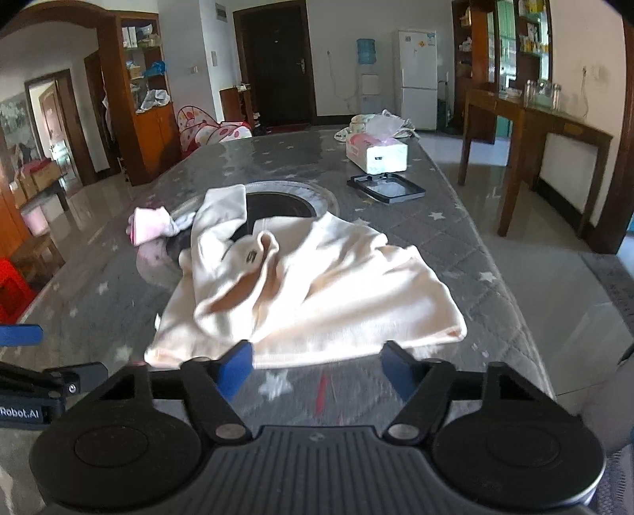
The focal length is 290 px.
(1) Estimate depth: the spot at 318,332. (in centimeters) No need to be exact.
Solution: 24 centimeters.
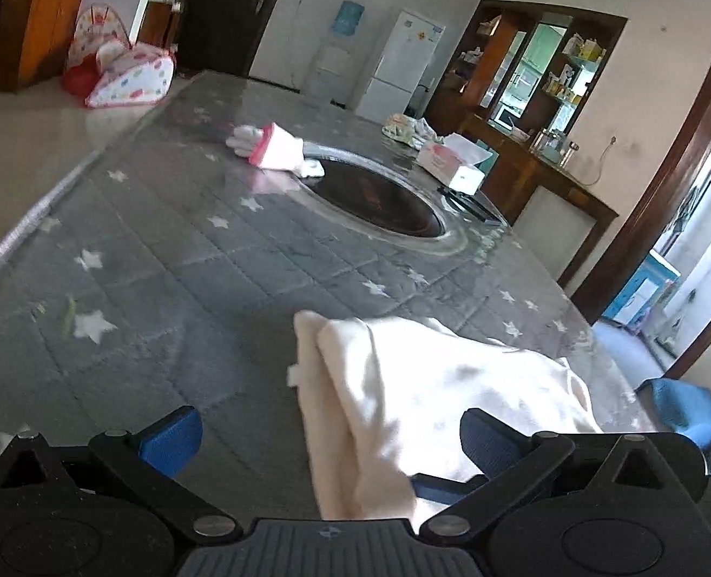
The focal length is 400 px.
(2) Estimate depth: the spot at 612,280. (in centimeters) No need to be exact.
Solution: 209 centimeters.
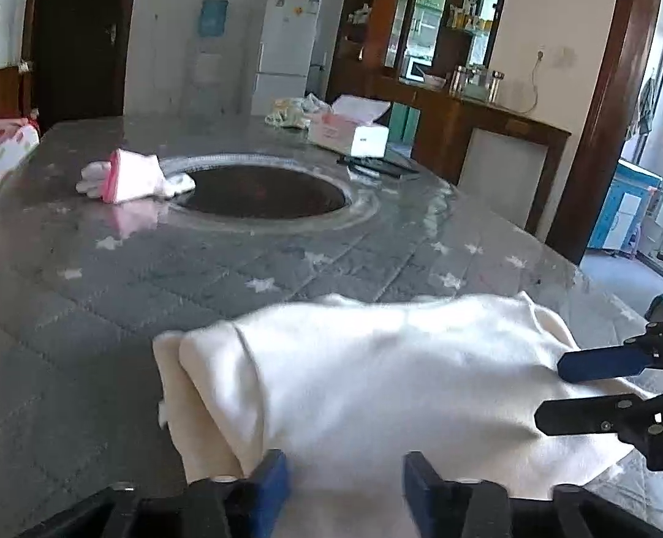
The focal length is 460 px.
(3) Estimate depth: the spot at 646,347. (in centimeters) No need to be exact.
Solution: 21 centimeters.
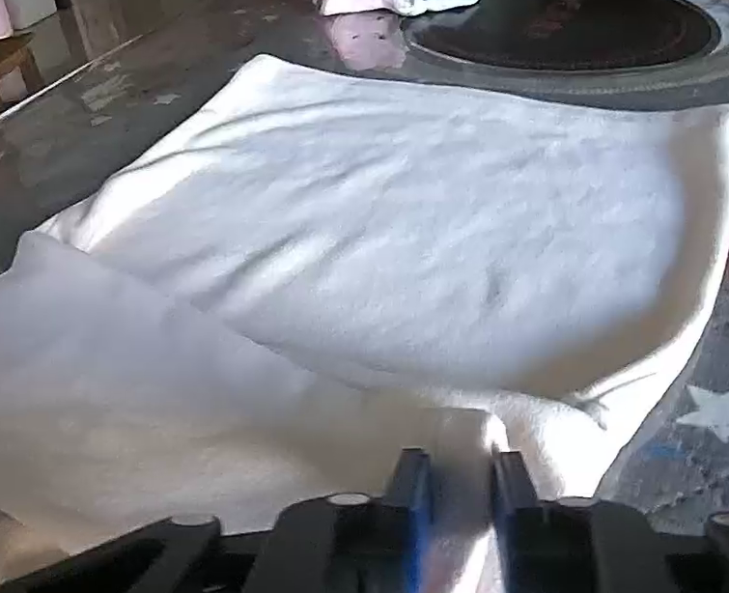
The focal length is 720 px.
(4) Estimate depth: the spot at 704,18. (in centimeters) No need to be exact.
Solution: 45 centimeters.
